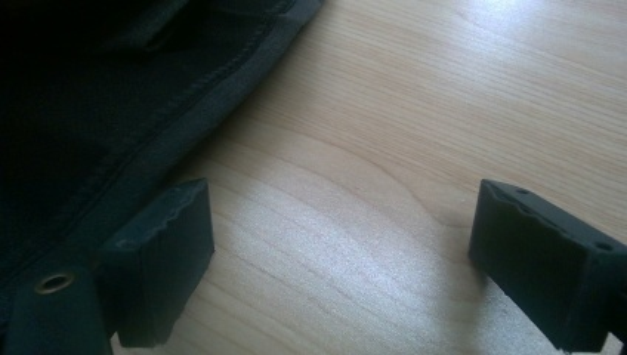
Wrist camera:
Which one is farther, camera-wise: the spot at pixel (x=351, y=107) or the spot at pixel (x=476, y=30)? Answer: the spot at pixel (x=476, y=30)
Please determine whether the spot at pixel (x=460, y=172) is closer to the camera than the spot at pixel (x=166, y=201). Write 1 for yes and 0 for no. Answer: 0
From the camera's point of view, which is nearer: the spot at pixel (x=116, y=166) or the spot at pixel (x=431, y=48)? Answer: the spot at pixel (x=116, y=166)
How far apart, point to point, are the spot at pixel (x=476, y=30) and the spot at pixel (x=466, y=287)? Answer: 0.120 metres
